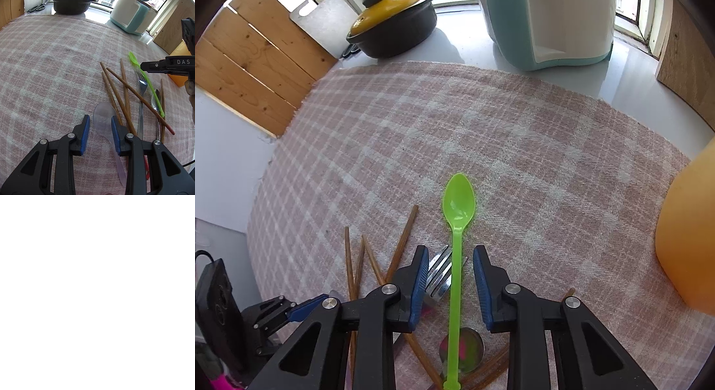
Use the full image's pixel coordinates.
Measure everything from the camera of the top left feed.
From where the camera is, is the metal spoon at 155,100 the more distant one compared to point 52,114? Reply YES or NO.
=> YES
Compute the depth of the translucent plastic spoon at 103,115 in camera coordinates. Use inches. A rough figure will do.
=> 5
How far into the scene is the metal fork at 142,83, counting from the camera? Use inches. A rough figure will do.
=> 7
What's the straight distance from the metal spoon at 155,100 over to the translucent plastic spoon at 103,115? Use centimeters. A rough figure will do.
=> 12
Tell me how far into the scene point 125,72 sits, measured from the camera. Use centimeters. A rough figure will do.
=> 18
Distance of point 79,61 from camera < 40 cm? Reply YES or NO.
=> YES
